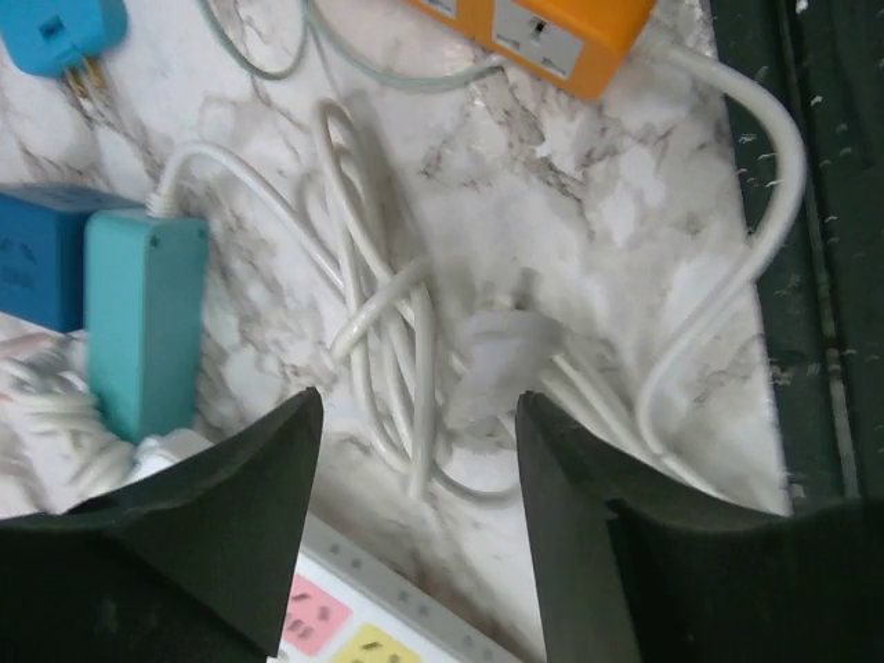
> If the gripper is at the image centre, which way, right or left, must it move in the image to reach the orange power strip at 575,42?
right
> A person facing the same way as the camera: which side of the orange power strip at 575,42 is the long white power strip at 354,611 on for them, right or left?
left
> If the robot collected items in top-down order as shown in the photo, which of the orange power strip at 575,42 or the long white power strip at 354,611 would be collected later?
the long white power strip
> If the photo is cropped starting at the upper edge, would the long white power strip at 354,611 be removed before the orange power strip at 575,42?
no
